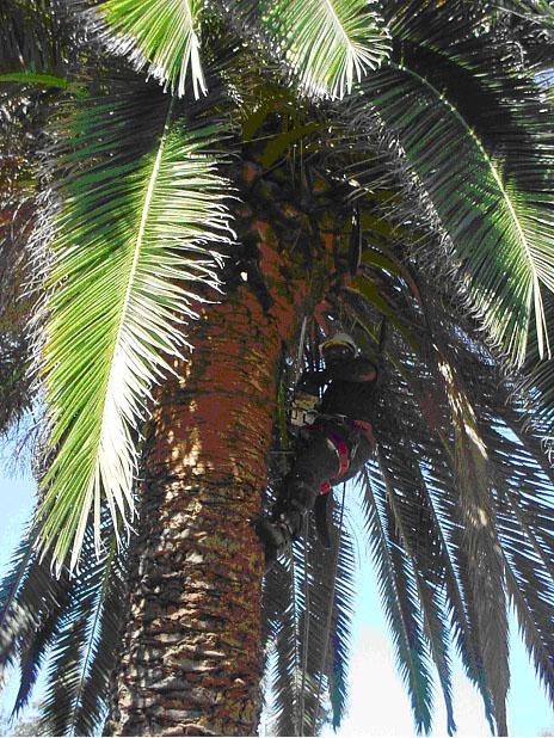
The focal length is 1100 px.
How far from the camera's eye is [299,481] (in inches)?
231

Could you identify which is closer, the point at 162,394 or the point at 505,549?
the point at 162,394

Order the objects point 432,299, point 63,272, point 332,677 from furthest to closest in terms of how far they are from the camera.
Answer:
point 332,677 → point 432,299 → point 63,272

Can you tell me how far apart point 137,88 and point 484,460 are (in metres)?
2.94

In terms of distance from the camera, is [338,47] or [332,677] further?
[332,677]

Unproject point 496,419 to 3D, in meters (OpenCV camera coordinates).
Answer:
(1.50, 0.35, 7.53)

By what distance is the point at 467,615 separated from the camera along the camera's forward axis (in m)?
8.25

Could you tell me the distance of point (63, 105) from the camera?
196 inches

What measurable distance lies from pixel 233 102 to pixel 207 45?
30 centimetres

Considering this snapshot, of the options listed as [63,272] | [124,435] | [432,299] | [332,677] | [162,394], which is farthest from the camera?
[332,677]

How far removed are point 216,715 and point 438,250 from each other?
89.8 inches

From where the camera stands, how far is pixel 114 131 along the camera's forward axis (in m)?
4.78

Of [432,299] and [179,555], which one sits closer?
[179,555]

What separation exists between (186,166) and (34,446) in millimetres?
2995

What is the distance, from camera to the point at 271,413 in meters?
5.40

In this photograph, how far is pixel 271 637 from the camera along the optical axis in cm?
851

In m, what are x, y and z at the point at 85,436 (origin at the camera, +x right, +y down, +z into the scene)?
(-0.64, 0.23, 3.67)

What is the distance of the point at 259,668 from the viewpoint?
15.7ft

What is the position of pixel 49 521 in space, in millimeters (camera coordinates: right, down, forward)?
(-764, 511, 3686)

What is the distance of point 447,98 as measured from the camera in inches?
187

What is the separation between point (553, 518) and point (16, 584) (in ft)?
12.4

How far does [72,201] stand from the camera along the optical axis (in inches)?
177

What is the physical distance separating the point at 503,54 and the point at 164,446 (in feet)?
7.62
